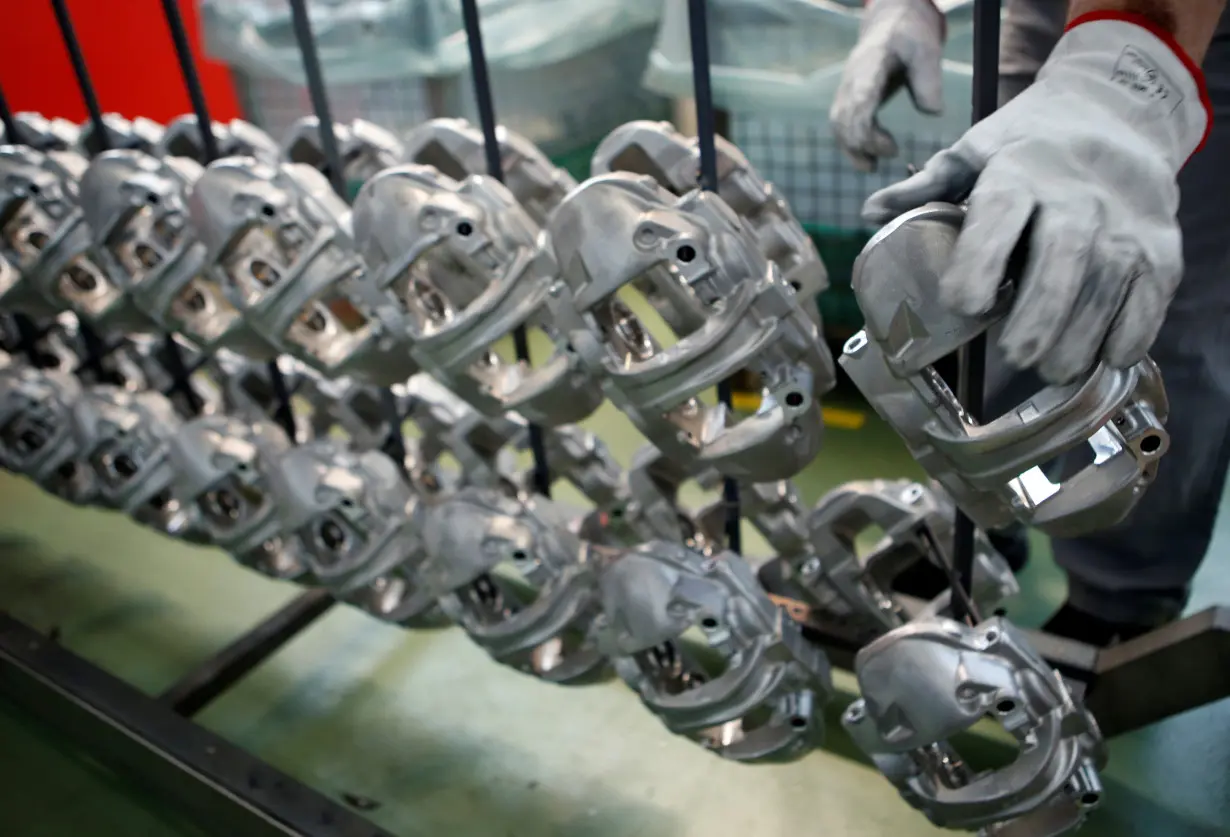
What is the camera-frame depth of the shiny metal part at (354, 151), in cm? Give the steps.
Opposite edges: (282, 143), (402, 154)
True size parallel to the image plane ~ 17.3 cm
Size in pixels = sqrt((402 - 282)**2 + (154 - 143)**2) = 121 px
Focal length ~ 970 px
Depth = focal length * true size / size in pixels = 970 * 17.3 / 121 = 138.7 cm
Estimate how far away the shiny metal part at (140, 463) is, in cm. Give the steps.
Opposite edges: (87, 389), (208, 541)
True size parallel to the image plane ~ 28.4 cm
Size in pixels = sqrt((208 - 87)**2 + (541 - 389)**2) = 194 px
Depth = focal length * true size / size in pixels = 970 * 28.4 / 194 = 142.0 cm
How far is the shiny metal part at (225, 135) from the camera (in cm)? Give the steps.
Opposite edges: (160, 139), (279, 151)
True size parallel to the image plane ~ 17.6 cm
Size in pixels = sqrt((279 - 160)**2 + (151 - 139)**2) = 120 px
Depth = focal length * true size / size in pixels = 970 * 17.6 / 120 = 142.3 cm
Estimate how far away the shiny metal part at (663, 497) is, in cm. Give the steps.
Opposite edges: (653, 446), (654, 538)
True size parallel to the image plane ~ 11.8 cm
Size in pixels = sqrt((654 - 653)**2 + (538 - 446)**2) = 92 px
Depth = focal length * true size / size in pixels = 970 * 11.8 / 92 = 124.4 cm
